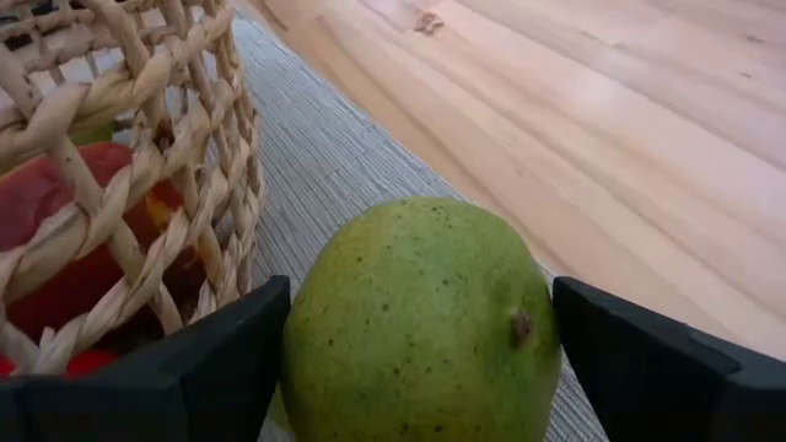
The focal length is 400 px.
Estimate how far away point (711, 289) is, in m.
0.128
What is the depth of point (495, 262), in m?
0.086
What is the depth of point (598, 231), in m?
0.148
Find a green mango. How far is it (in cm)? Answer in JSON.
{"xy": [421, 356], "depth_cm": 7.3}
